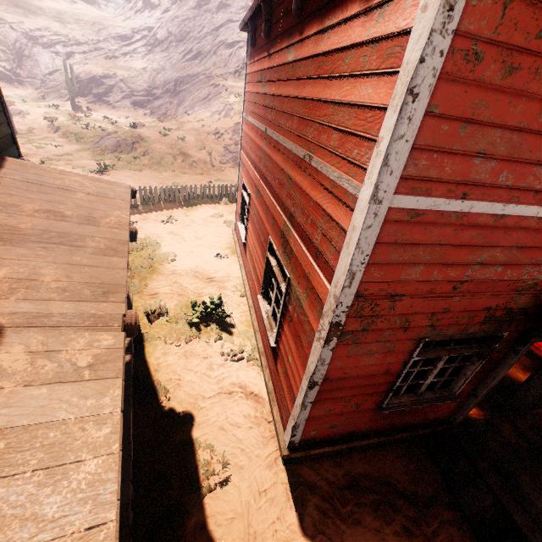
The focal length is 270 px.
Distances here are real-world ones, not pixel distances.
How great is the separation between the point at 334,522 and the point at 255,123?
8067 mm

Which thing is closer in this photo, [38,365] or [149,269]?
[38,365]

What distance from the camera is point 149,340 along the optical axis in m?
6.70

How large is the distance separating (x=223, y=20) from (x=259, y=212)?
53.0 m

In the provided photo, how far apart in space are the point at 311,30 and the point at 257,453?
655 cm

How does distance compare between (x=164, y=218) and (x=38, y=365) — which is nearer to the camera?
(x=38, y=365)

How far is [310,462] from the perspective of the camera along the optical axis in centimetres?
500

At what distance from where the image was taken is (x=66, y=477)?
1.43 metres

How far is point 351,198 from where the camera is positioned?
243 centimetres

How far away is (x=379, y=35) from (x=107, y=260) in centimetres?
335

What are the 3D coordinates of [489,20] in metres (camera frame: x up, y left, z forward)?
(1.51, -1.31, 1.63)

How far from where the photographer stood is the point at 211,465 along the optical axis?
475 centimetres

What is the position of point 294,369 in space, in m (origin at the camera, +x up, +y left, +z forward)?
(-1.43, -0.34, 3.93)

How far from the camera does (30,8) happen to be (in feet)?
159

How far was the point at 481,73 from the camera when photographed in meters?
1.79

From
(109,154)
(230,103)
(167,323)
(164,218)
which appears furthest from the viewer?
(230,103)

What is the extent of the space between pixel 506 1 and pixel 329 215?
1.78 m

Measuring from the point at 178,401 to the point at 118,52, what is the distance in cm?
5834

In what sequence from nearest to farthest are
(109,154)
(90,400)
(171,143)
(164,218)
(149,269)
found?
(90,400) → (149,269) → (164,218) → (109,154) → (171,143)

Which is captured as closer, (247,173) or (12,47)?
(247,173)

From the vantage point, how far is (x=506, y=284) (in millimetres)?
3150

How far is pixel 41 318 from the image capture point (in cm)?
220

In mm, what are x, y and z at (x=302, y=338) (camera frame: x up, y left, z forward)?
(-893, -421, 3594)
